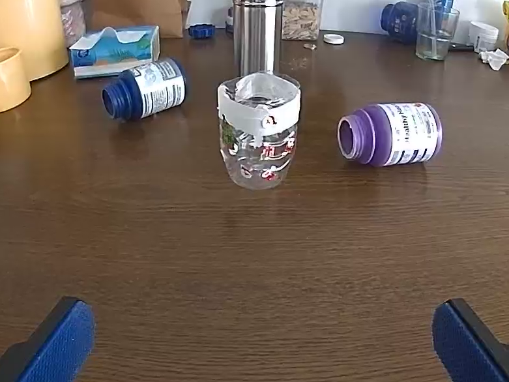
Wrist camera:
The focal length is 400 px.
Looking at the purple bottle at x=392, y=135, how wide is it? 0.062 m
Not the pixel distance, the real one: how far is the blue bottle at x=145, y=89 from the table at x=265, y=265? 0.259 m
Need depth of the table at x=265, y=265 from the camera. 0.296 m
